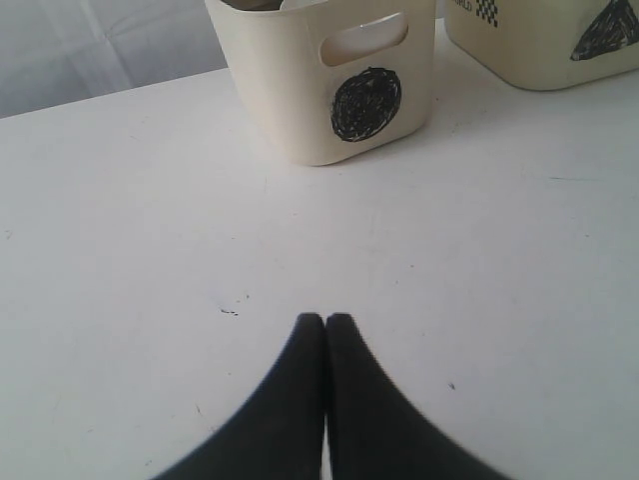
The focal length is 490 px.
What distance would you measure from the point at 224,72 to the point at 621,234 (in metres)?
0.544

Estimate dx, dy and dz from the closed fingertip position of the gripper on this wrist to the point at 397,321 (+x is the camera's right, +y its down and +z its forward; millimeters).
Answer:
(49, 34, 192)

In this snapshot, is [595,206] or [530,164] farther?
[530,164]

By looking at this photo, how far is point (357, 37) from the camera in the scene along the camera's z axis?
1.274ft

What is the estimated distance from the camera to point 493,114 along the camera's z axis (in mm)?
489

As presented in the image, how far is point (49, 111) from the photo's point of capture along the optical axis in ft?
2.288

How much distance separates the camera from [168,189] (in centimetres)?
48.5

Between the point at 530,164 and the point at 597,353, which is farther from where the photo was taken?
the point at 530,164

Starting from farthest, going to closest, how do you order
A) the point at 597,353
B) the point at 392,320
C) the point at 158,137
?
the point at 158,137 → the point at 392,320 → the point at 597,353

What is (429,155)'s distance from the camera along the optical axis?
0.454 m

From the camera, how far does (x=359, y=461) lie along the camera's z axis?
62 millimetres

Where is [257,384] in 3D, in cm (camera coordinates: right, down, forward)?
(-3.6, 9.8, 29.2)

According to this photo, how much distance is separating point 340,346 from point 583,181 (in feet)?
1.180

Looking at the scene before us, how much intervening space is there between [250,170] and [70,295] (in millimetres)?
193

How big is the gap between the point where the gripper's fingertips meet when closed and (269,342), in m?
0.205

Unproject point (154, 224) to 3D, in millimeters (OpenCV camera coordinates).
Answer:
(-147, 6, 444)

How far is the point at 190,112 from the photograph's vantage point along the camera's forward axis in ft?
2.020

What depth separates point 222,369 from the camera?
0.305 m

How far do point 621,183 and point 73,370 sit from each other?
0.415m

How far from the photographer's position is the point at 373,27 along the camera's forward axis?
38.8 cm

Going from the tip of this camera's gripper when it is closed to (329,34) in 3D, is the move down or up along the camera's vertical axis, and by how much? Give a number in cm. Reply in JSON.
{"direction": "up", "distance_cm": 17.1}

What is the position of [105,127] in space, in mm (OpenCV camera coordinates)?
(-267, -113, 622)

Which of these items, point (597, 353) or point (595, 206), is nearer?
point (597, 353)

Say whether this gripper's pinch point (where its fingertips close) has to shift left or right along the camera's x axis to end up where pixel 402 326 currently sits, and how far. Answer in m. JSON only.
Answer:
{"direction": "right", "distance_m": 0.052}

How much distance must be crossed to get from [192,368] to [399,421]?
0.262m

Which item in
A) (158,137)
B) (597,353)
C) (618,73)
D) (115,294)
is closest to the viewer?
(597,353)

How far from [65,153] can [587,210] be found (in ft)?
1.798
